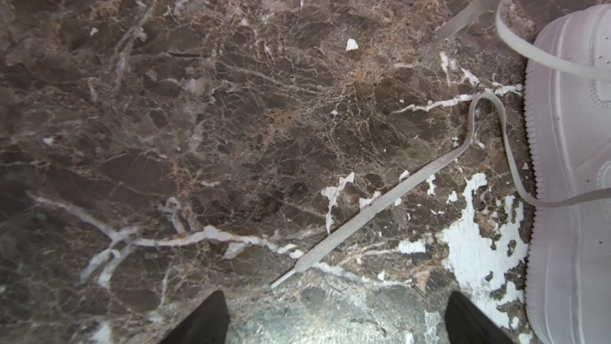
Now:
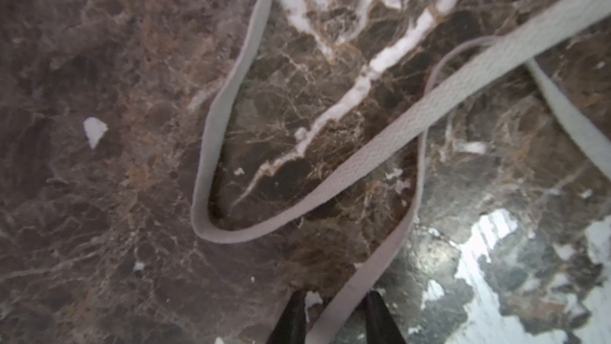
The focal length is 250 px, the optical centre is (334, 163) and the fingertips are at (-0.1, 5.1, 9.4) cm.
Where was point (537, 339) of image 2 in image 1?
[482, 240]
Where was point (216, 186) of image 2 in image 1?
[390, 101]
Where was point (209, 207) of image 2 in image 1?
[383, 107]
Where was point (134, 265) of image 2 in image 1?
[332, 110]
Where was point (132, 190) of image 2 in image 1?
[353, 78]
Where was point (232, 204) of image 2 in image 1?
[392, 112]
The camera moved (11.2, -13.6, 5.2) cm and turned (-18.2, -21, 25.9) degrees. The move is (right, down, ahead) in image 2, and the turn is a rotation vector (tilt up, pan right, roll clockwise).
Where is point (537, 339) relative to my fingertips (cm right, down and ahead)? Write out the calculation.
In image 1: (482, 240)
Lens distortion: small
Without the rotation = (482, 240) rotated by (18.2, 21, -25.9) degrees = (655, 48)
Disparity in y = 48 - 339 = -291 px
Pixels from centre = 48 - 163 = -115 px
Depth = (focal length * move down - pixels from centre * move ahead) / disparity = (250 * (-13.6) - (-115) * 5.2) / (-291) = (-3400 - (-598)) / (-291) = -2802 / (-291) = 9.6 cm
Right of the camera ≈ 7.9 cm
Down from the camera ≈ 6.3 cm
From the fingertips = (right, down, depth) - fingertips = (7.9, 6.3, 9.6) - (-0.1, 5.1, 9.4) = (8.0, 1.2, 0.2) cm
Between the fingers? no
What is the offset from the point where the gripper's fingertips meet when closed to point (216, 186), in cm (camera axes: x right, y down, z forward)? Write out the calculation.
In image 1: (390, 101)
Lens distortion: small
Without the rotation = (390, 101) rotated by (18.2, 21, -25.9) degrees = (449, -62)
Disparity in y = -62 - 186 = -248 px
Pixels from centre = -62 - 163 = -225 px
Depth = (focal length * move down - pixels from centre * move ahead) / disparity = (250 * (-13.6) - (-225) * 5.2) / (-248) = (-3400 - (-1170)) / (-248) = -2230 / (-248) = 9.0 cm
Right of the camera = (x - centre x) * depth / focal length = (216 - 334) * 9.0 / 250 = -4.2 cm
Down from the camera = (y - centre y) * depth / focal length = (186 - 163) * 9.0 / 250 = 0.8 cm
From the fingertips = (right, down, depth) - fingertips = (-4.2, 0.8, 9.0) - (-0.1, 5.1, 9.4) = (-4.1, -4.3, -0.4) cm
Between the fingers? no
